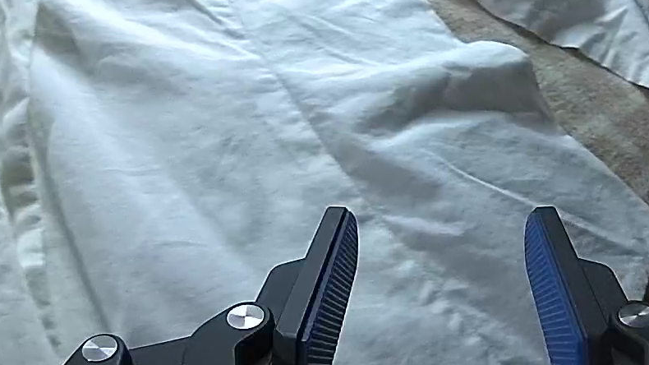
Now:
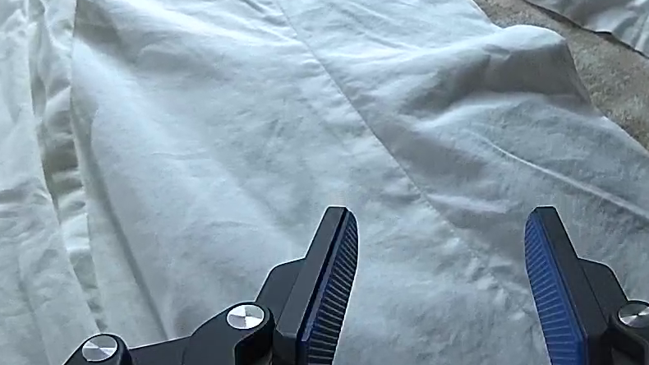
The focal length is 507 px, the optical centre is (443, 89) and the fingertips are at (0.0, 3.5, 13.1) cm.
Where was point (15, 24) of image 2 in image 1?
out of view
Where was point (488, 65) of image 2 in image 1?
[447, 83]
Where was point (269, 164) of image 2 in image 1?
[222, 182]
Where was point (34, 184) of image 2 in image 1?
out of view
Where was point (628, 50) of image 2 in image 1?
[596, 66]
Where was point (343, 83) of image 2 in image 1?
[300, 99]
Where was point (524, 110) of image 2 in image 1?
[484, 129]
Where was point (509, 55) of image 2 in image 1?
[470, 73]
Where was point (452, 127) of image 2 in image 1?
[408, 147]
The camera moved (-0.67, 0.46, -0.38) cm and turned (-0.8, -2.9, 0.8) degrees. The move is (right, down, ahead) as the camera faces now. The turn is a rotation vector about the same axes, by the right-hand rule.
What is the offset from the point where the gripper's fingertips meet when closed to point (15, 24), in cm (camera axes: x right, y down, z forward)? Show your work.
Match in image 1: out of view, so can't triangulate
Estimated depth ≈ 15.4 cm
Right of the camera ≈ -18.0 cm
Down from the camera ≈ -2.7 cm
Offset = (right, down, depth) − fingertips = (-18.0, -2.7, 15.4) − (0.0, 3.5, 13.1) = (-18.0, -6.2, 2.3) cm
Between the fingers? no
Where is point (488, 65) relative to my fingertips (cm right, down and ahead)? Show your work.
Match in image 1: (447, 83)
Lens distortion: small
Corrected for the turn = (447, 83) rotated by (0.8, 2.9, -0.8) degrees = (473, 76)
Disparity in x = 473 − 488 = -15 px
Pixels from centre = 473 − 443 = 30 px
Depth = (focal length × move right − pixels from centre × move ahead) ÷ disparity = (507 × (-0.67) − 30 × (-0.38)) ÷ (-15) = (-339.69 − (-11.4)) ÷ (-15) = -328.29 ÷ (-15) = 21.9 cm
Right of the camera = (x − centre x) × depth ÷ focal length = (488 − 443) × 21.9 ÷ 507 = 1.9 cm
Down from the camera = (y − centre y) × depth ÷ focal length = (65 − 89) × 21.9 ÷ 507 = -1.0 cm
Offset = (right, down, depth) − fingertips = (1.9, -1.0, 21.9) − (0.0, 3.5, 13.1) = (1.9, -4.5, 8.8) cm
Between the fingers? no
